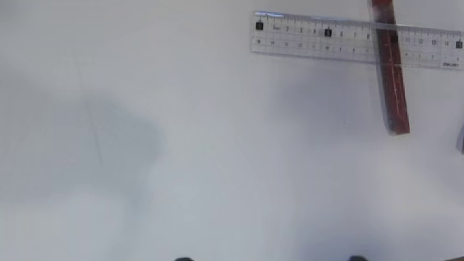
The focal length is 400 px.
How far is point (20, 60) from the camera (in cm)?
26.4
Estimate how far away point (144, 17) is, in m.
0.279
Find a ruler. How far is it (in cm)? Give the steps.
Location: (289, 35)
Opposite edges: (356, 61), (360, 21)
Apparent span = √((360 − 356)² + (61 − 21)²) = 40 px
True span ≈ 3.0 cm
Distance = focal length × true span ÷ apparent span = 400 × 3.0 ÷ 40 = 30.0 cm
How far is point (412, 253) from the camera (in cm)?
33.3
